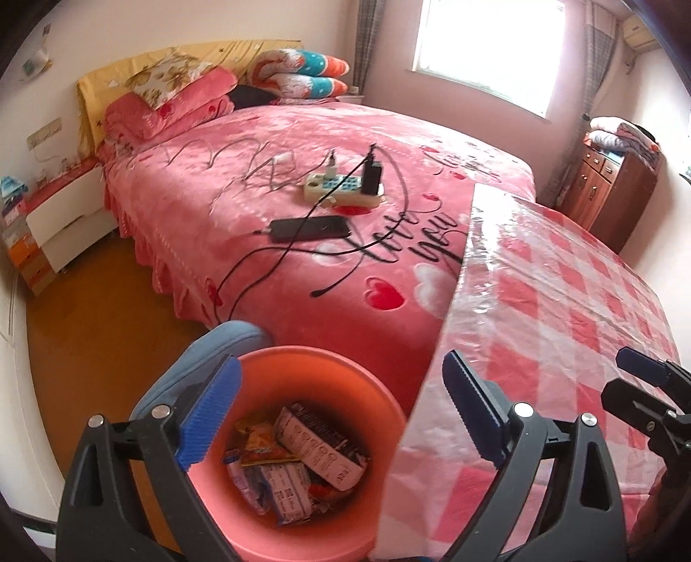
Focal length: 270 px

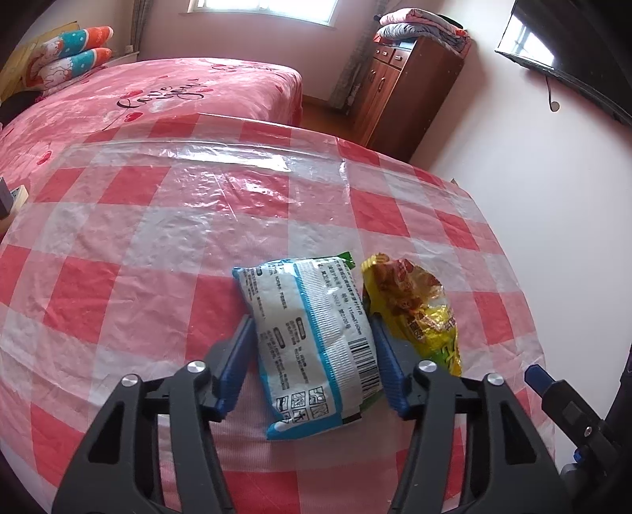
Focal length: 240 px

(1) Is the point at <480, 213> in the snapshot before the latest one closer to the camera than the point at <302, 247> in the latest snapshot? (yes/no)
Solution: No.
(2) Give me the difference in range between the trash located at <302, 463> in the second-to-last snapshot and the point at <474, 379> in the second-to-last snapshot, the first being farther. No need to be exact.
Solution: About 20 cm.
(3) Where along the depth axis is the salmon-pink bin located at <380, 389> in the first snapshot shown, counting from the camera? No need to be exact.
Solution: About 23 cm.
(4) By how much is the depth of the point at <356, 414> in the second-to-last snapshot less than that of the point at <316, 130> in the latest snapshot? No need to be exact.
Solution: 136 cm.
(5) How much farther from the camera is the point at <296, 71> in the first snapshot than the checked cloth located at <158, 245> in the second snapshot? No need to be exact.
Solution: 125 cm.
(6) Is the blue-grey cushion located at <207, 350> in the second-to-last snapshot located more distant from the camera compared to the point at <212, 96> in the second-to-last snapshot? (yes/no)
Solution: No.
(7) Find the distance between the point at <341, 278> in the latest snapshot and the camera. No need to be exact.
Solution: About 12 cm.
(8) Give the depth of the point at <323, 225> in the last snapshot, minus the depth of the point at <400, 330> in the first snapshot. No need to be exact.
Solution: -12 cm.
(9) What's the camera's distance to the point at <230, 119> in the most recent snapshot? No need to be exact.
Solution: About 24 cm.
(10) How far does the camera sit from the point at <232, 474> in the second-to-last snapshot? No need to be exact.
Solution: About 23 cm.
